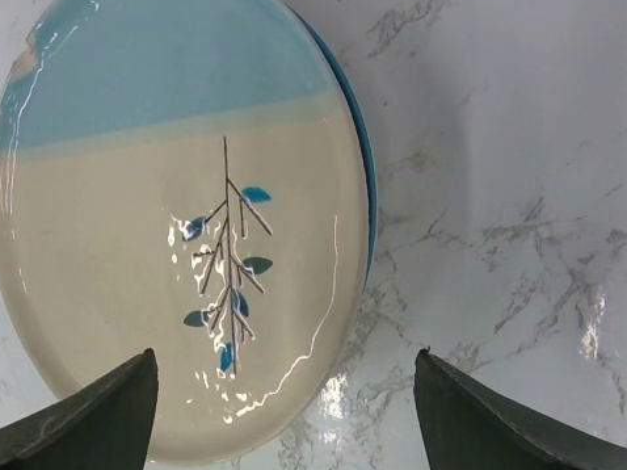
the plate @ (181, 201) offset left or right of the gripper:
Left 42 mm.
the plate @ (181, 201) along-axis offset from the fingertips:
82 mm.
